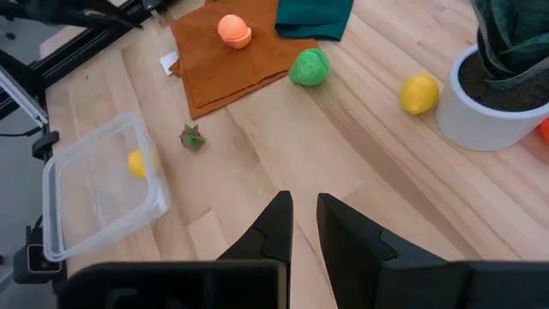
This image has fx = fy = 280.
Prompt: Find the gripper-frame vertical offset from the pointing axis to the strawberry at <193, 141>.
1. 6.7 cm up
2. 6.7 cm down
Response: 2

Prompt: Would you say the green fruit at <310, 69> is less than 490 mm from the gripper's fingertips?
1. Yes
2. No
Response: 1

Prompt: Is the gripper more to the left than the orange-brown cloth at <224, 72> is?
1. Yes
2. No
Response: 2

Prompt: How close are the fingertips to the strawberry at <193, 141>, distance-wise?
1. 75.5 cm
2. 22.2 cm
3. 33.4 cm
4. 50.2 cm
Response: 3

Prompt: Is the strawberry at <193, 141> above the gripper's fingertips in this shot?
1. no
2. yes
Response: 2

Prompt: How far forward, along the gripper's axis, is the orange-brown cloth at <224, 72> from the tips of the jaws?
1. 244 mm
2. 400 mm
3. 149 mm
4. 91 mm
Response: 2

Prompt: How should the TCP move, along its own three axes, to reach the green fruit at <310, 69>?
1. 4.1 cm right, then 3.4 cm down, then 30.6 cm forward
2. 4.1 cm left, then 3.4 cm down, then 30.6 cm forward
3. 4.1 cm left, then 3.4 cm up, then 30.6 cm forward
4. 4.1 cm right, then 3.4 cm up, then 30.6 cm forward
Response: 4

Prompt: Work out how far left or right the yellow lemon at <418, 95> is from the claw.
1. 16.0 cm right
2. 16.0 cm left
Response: 1

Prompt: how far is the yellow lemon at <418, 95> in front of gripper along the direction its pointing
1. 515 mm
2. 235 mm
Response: 2

